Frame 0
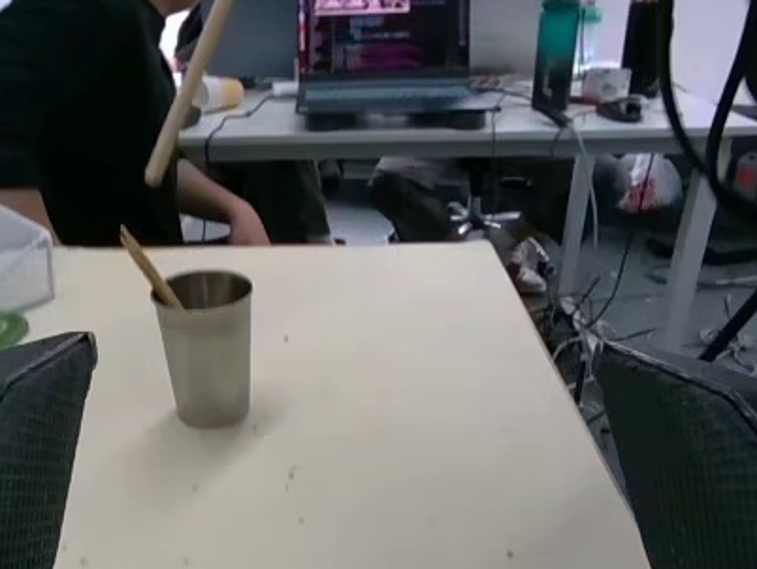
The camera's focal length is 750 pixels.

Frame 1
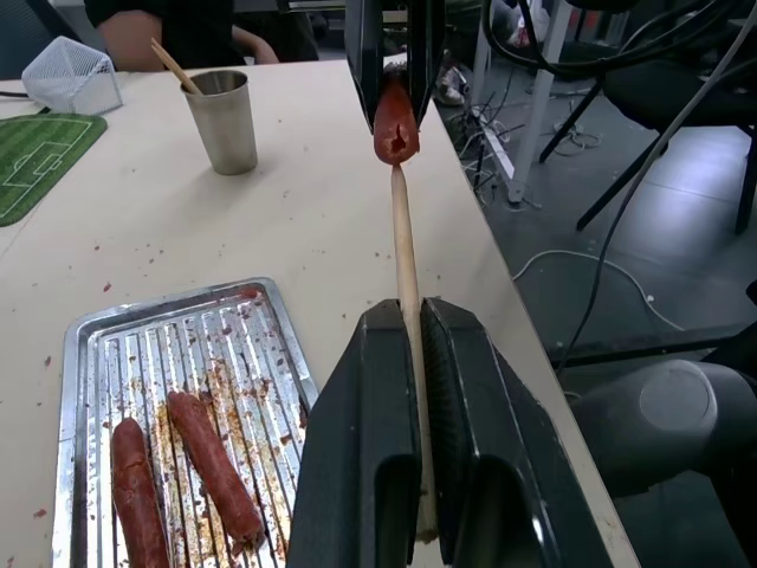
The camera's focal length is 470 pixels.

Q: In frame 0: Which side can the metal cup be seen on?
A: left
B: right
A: A
